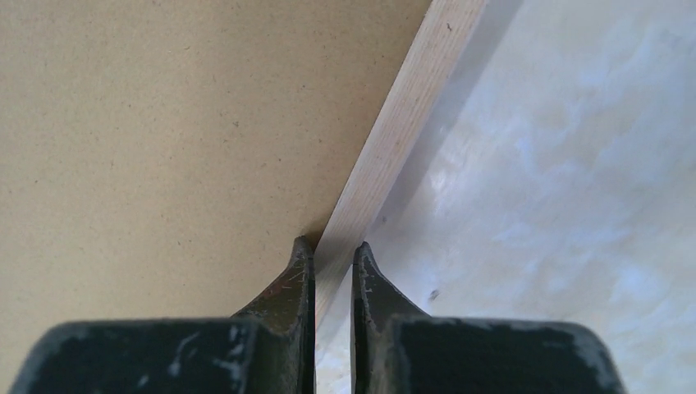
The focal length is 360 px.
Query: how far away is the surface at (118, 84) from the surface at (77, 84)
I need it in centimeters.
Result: About 1.7 centimeters
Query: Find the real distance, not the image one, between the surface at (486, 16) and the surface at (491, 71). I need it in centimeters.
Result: About 1.9 centimeters
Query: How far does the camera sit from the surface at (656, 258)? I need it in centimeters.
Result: About 14.7 centimeters
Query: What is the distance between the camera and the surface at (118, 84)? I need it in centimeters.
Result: About 13.5 centimeters
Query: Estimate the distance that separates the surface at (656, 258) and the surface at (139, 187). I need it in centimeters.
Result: About 22.0 centimeters
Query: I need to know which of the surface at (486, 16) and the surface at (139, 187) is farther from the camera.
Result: The surface at (139, 187)
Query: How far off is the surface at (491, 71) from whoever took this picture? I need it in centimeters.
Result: About 12.8 centimeters
